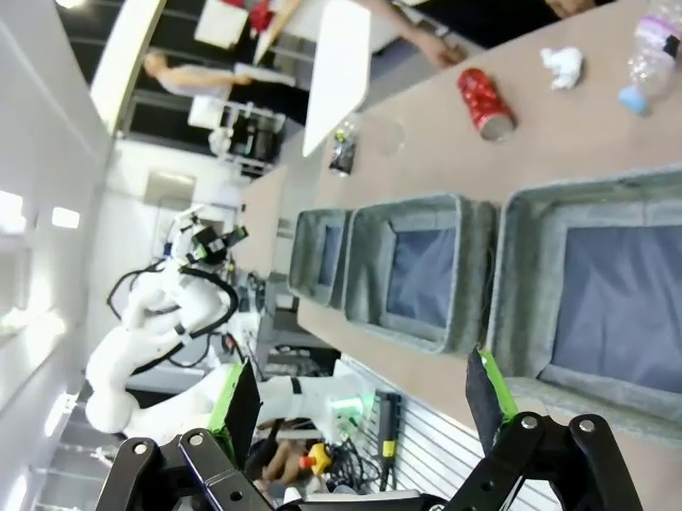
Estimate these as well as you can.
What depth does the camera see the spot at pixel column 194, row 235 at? 85.2 cm
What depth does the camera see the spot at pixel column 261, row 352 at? 203.4 cm
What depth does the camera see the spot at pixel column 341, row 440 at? 100.9 cm
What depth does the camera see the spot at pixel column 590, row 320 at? 36.2 cm
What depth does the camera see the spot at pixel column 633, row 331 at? 31.2 cm
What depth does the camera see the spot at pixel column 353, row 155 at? 97.5 cm
